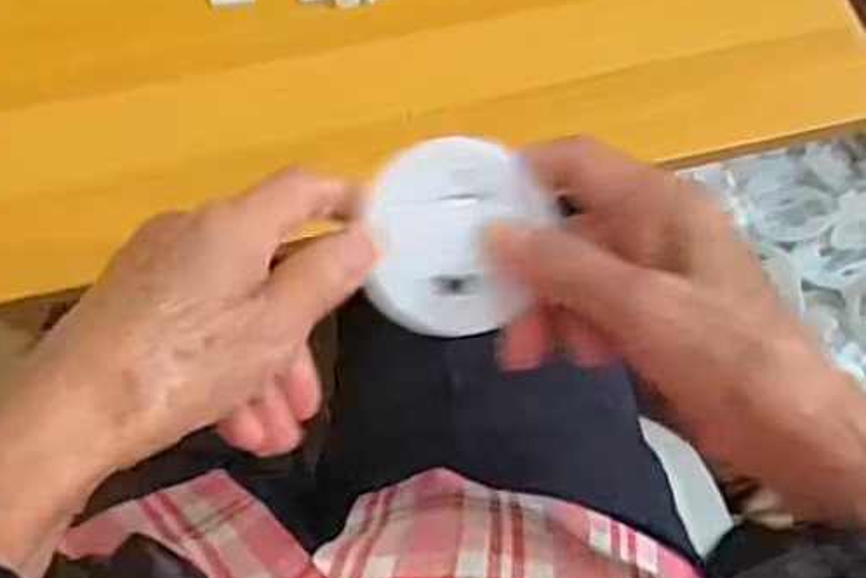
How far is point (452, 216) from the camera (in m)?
0.349
